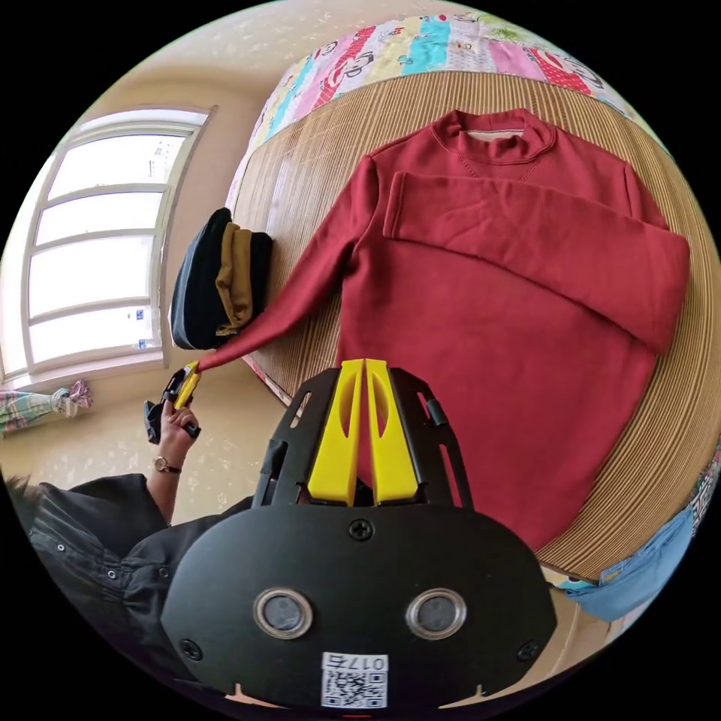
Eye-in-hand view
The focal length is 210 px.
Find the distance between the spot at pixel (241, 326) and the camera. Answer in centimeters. 56.2
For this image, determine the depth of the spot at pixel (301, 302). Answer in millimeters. 421
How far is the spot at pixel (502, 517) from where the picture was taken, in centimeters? 22.8
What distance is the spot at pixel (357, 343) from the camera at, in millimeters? 364
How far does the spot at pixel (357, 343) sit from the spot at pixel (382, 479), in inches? 12.2
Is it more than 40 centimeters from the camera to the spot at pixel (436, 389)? no
